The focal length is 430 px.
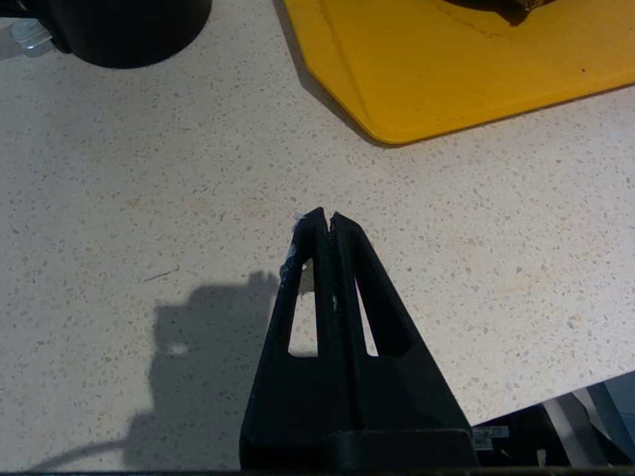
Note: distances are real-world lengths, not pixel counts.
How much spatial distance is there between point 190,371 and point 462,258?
0.201 meters

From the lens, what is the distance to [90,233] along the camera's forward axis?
304 mm

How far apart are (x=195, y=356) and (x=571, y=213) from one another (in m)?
0.285

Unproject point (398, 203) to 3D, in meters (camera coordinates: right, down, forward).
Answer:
(0.059, -0.026, 0.322)

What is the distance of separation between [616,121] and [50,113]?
450 mm

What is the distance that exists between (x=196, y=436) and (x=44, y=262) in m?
0.163

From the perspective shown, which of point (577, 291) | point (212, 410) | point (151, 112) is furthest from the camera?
point (151, 112)

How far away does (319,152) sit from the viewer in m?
0.333

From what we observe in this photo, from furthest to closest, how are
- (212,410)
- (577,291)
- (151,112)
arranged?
(151,112), (577,291), (212,410)

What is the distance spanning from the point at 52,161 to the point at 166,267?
0.424ft

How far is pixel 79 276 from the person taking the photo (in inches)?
11.52

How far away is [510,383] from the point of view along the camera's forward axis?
0.283 m

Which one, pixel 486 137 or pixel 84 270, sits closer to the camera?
pixel 84 270

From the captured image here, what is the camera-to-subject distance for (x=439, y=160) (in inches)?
13.20

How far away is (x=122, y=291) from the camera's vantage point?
29.1cm

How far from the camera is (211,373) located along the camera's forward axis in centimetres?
27.6

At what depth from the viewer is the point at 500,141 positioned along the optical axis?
1.125 ft

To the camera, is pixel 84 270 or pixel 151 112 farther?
pixel 151 112

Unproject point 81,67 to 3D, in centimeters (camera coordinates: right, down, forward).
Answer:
(-19.8, -14.4, 35.1)

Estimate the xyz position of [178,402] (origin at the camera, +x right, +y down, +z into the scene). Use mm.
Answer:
(-88, 105, 269)

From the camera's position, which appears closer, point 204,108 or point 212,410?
point 212,410

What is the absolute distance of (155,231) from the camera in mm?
307

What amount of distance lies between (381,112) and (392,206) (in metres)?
0.080
